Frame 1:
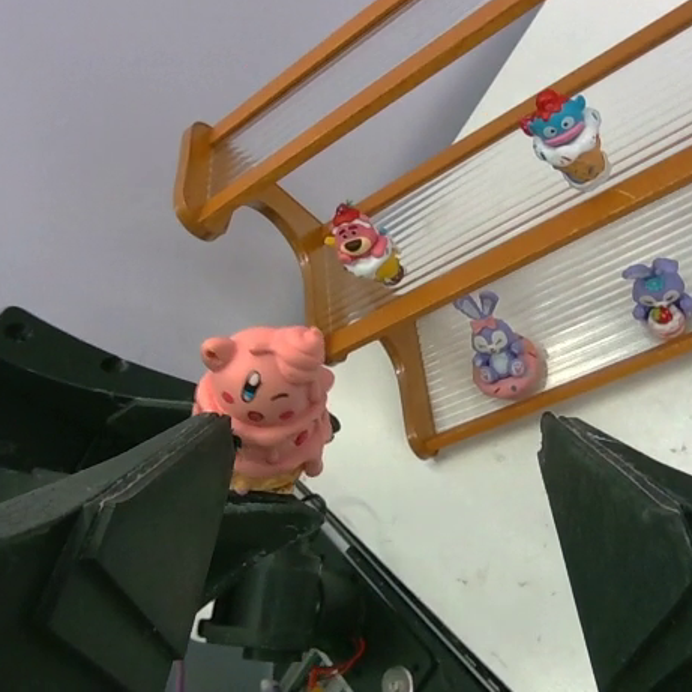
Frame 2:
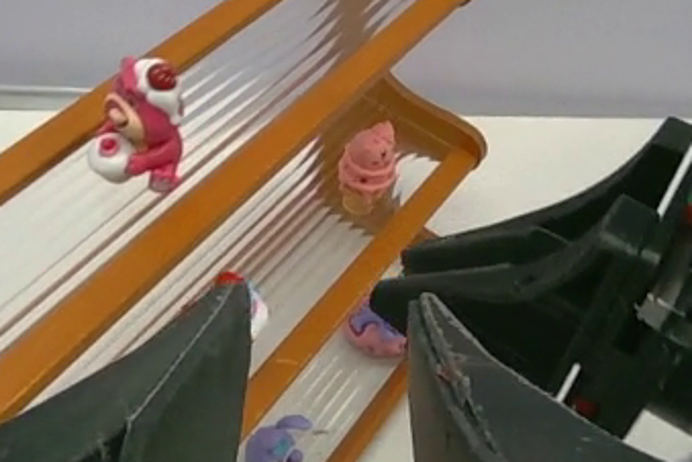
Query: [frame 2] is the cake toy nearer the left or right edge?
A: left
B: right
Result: A
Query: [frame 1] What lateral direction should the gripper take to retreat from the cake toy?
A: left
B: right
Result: A
